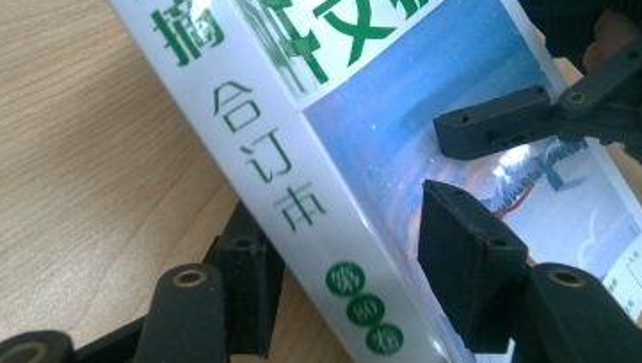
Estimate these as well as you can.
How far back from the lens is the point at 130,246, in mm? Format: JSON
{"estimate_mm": 126}
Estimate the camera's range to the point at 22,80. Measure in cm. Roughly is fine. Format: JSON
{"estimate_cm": 13}
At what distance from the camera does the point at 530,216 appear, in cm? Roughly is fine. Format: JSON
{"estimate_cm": 18}
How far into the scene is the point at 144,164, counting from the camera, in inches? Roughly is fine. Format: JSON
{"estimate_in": 5}
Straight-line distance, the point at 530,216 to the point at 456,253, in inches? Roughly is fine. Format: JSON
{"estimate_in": 5}
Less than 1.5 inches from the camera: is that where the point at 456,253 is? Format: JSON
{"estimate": false}
